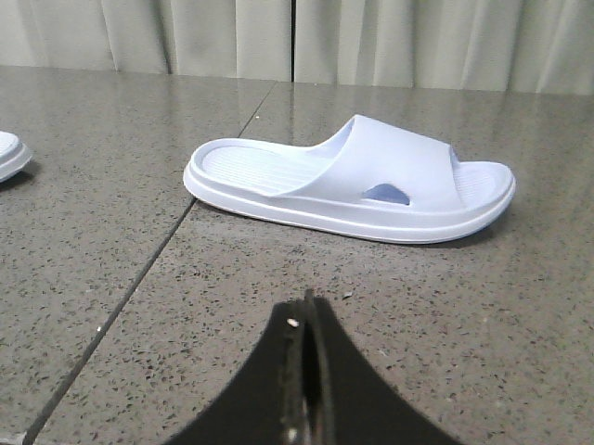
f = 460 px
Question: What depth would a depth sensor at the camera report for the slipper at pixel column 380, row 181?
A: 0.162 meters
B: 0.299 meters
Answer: B: 0.299 meters

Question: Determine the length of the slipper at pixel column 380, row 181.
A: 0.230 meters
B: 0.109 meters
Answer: A: 0.230 meters

